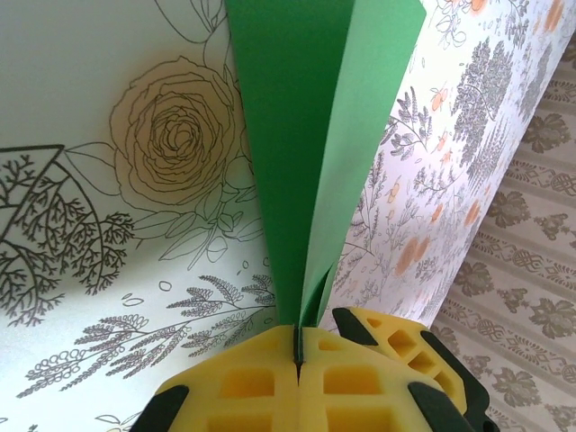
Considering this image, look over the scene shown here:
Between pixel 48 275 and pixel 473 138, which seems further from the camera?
pixel 473 138

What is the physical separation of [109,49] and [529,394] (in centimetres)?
74.7

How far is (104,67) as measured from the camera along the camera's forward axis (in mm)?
72

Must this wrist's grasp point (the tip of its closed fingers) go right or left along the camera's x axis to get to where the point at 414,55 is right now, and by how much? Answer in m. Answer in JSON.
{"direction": "right", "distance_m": 0.059}

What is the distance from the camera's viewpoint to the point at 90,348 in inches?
3.82

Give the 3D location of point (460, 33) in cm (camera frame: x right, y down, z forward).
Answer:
(9.9, -10.7, 20.3)

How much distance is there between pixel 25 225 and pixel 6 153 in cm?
1.6

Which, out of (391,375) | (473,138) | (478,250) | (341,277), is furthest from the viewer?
(478,250)

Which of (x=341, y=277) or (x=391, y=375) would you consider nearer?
(x=391, y=375)

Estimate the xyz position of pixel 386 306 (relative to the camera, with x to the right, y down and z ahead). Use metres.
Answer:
(0.089, 0.084, 0.328)

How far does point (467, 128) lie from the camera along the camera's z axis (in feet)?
0.968

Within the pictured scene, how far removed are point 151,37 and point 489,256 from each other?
678 millimetres

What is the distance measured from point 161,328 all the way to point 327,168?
0.075 m

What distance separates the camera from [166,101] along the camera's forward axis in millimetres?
85

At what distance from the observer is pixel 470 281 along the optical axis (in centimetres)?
64.0

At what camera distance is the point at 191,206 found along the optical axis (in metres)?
0.104

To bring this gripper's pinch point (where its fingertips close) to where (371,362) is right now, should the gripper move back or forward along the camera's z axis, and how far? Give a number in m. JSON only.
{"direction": "back", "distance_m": 0.023}

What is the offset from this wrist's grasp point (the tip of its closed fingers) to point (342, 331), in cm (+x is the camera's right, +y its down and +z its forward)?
(2.3, 2.2, 7.9)

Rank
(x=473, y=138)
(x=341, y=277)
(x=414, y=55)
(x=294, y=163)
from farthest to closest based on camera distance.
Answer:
(x=473, y=138) → (x=341, y=277) → (x=414, y=55) → (x=294, y=163)

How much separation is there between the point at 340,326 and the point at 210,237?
0.294 ft

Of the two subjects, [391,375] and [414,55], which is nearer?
[391,375]

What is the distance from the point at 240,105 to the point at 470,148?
291mm

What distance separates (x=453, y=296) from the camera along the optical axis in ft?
2.151

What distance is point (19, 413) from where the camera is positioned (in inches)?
3.50

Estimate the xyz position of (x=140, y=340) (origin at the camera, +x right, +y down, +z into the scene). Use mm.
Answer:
(-48, 39, 110)

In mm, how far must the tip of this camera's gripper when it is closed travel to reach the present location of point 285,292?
29

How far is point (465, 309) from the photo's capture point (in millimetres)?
642
